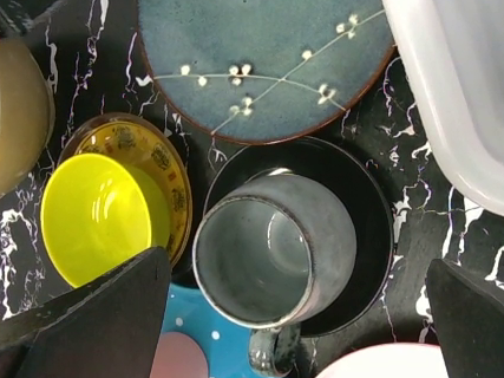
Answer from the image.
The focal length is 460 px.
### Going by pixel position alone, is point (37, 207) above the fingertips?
yes

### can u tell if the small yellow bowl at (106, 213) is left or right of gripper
left

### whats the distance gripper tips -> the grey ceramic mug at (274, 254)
21.0 cm

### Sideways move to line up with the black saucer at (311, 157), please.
1.1 cm to the right

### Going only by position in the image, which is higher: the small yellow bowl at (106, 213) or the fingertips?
the small yellow bowl at (106, 213)

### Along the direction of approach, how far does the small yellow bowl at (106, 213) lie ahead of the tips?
17.6 cm

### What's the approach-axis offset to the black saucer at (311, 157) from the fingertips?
15.5 cm

